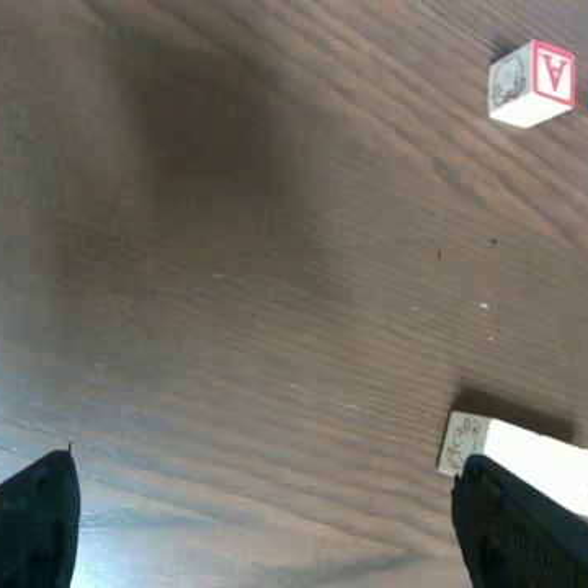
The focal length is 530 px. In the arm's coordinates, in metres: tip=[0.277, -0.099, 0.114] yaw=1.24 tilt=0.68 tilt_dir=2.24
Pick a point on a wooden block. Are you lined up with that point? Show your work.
Wooden block: at (570, 472)
Where the gripper would land if it went straight down: (139, 409)
Offset right in the image: about 0.198 m
Offset up in the image: about -0.034 m
Image right, in the arm's axes = (cos(yaw), sin(yaw)) = (cos(1.24), sin(1.24)) = (0.325, 0.946)
Image up, in the arm's axes = (-sin(yaw), cos(yaw)) = (-0.946, 0.325)
Move = offset right * image right + offset up * image up = 0.198 * (0.325, 0.946) + (-0.034) * (-0.946, 0.325) = (0.097, 0.176) m
New position = tip + move = (0.277, -0.099) + (0.097, 0.176) = (0.374, 0.077) m
Length of the move = sqrt(0.097^2 + 0.176^2) = 0.201 m
Lined up (within 0.02 m)? 0.201 >= 0.02, so no
